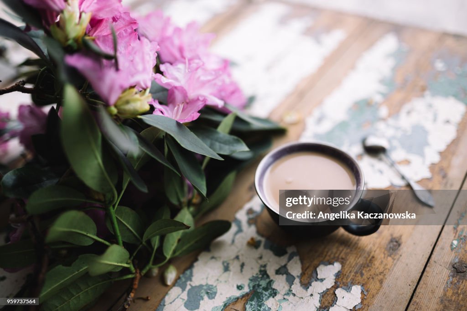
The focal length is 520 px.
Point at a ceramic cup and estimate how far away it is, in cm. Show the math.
Position in the image: (325, 224)
Edge pixels: (259, 163), (381, 221)
Apparent size = sqrt((381 - 259)**2 + (221 - 163)**2) = 135 px
Actual size ~ 11.1 cm
Depth = focal length * actual size / apparent size = 520 * 11.1 / 135 = 42.8 cm
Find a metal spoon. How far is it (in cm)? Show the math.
Position in the image: (381, 150)
Edge pixels: (367, 137), (433, 206)
Apparent size = sqrt((433 - 367)**2 + (206 - 137)**2) = 95 px
Actual size ~ 9.2 cm
Depth = focal length * actual size / apparent size = 520 * 9.2 / 95 = 50.4 cm
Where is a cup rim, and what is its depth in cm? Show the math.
Position in the image: (314, 144)
Edge pixels: (255, 171), (361, 168)
Apparent size = sqrt((361 - 255)**2 + (171 - 168)**2) = 106 px
Actual size ~ 9.0 cm
Depth = focal length * actual size / apparent size = 520 * 9.0 / 106 = 44.2 cm
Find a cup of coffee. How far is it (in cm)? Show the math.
Position in the image: (310, 181)
Edge pixels: (258, 165), (381, 212)
Apparent size = sqrt((381 - 258)**2 + (212 - 165)**2) = 132 px
Actual size ~ 11.2 cm
Depth = focal length * actual size / apparent size = 520 * 11.2 / 132 = 44.1 cm
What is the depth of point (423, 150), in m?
0.498
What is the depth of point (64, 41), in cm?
35.1
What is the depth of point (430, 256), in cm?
42.3
